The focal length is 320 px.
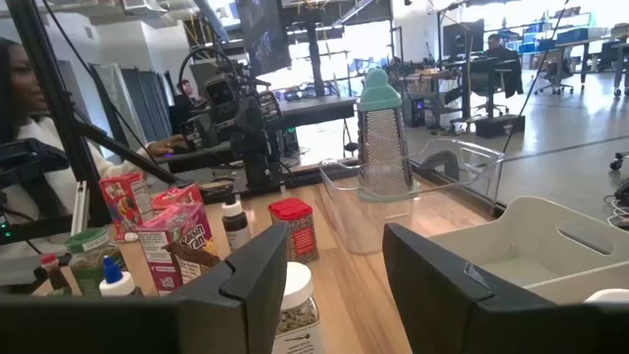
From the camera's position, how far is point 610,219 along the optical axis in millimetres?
1928

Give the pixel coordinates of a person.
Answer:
(24,108)

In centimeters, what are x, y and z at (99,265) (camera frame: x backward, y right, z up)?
(-37.9, -25.4, -10.5)

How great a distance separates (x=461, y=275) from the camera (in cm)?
6.7

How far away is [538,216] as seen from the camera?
0.37 meters

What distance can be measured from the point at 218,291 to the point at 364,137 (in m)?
0.57

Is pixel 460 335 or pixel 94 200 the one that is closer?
pixel 460 335

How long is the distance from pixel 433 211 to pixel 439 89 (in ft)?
13.99

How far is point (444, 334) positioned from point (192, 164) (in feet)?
3.65

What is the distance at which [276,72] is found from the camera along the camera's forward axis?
119.1 cm

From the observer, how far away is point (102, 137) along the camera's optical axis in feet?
2.21

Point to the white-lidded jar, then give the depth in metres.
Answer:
(294, 294), 0.228 metres

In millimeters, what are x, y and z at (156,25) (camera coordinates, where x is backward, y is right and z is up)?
(-4520, -2213, 2194)

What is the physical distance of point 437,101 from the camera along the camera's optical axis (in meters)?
4.30

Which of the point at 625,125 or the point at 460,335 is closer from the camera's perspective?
the point at 460,335

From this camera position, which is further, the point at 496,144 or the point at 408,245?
the point at 496,144

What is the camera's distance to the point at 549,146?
10.878 ft

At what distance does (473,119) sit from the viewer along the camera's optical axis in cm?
403.8

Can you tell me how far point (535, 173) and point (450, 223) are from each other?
9.501 feet
